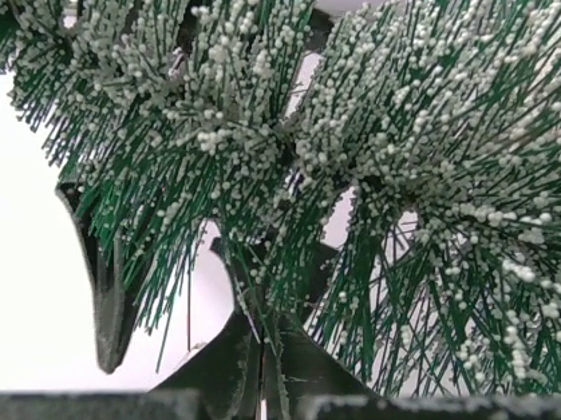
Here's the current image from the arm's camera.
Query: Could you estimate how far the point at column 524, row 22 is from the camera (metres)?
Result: 0.106
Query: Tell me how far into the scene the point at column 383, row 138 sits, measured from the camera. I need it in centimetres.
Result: 11.4
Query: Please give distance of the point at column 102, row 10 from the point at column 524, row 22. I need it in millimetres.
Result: 90
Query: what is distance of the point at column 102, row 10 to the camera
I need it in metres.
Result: 0.118
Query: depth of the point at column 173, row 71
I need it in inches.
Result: 4.9
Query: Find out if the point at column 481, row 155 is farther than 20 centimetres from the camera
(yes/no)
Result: no
